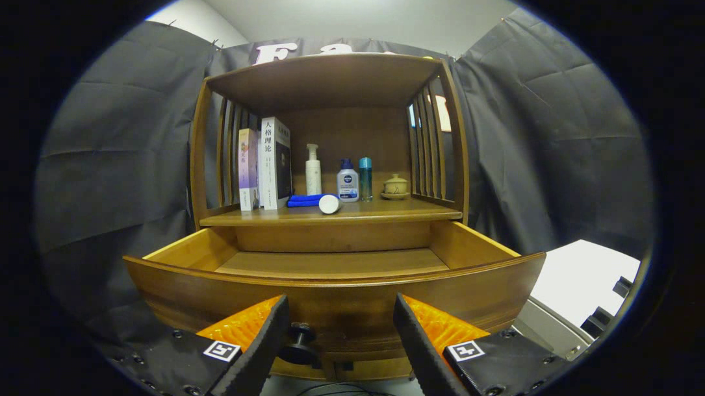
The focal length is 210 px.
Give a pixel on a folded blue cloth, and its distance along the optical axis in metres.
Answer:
(305, 200), 0.552 metres

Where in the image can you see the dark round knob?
[301, 344]

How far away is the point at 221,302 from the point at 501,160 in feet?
4.083

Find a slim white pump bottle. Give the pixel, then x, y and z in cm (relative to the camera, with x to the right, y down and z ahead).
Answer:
(313, 169), at (-11.3, -9.6, 61.1)

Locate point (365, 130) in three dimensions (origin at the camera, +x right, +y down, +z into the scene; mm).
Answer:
(46, -275, 714)

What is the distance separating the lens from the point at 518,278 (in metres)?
0.151

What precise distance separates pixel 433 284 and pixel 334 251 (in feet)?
1.197

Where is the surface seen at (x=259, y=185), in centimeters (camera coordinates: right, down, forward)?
(-25.6, -4.4, 54.9)

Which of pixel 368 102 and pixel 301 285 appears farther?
pixel 368 102

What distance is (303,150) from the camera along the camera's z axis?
0.712 meters

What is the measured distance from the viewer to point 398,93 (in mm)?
571

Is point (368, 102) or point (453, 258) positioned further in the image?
point (368, 102)

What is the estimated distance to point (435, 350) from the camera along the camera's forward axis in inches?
2.58

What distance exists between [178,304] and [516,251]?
1169 millimetres

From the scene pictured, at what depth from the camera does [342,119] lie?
0.709 meters

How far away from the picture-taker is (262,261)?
17.09 inches

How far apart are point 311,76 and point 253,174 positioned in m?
0.329

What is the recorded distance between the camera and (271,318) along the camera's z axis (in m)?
0.098

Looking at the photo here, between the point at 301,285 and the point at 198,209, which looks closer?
the point at 301,285

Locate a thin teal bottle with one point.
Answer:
[366,179]

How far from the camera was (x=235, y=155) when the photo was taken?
540 mm

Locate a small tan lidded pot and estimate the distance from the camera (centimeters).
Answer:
(396, 187), 62.0 centimeters
